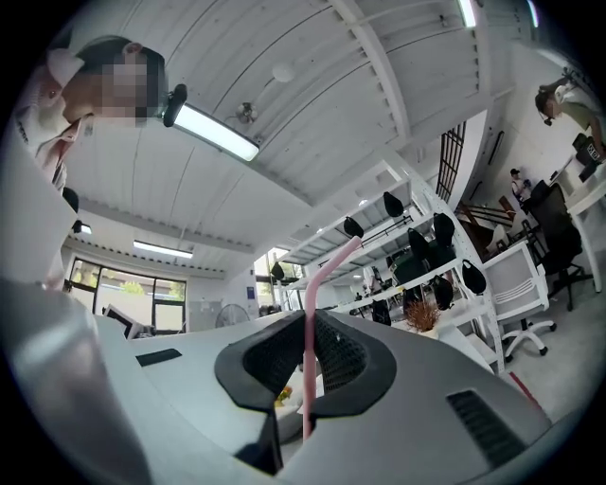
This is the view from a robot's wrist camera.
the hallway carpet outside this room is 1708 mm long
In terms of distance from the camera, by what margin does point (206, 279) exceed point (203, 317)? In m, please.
0.69 meters
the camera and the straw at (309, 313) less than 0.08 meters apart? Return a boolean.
false
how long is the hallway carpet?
the hallway carpet is 1708 mm long.
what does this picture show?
a wide fisheye shot from a gripper holding up a pink bent straw in a white office or workshop with people, desks and chairs around.
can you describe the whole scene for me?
it's a fisheye view of a bright white room with a sloped ceiling, strip lights and windows at the back left. a pink bent straw stands up between the dark gripper jaws in the foreground, and there are shelves with dark hanging items behind it. a person with a blurred face leans in at the upper left, and there are desks, office chairs and other people on the right.
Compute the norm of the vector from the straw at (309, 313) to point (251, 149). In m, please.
1.60 meters
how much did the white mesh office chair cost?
can't tell from the photo
